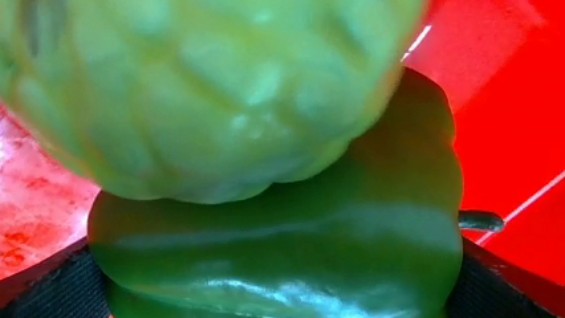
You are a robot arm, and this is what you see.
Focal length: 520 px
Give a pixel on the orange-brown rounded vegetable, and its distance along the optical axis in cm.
Not in view.
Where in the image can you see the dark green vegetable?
(287,276)
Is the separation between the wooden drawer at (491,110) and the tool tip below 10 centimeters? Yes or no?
Not found.
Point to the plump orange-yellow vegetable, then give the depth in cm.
Not in this picture.
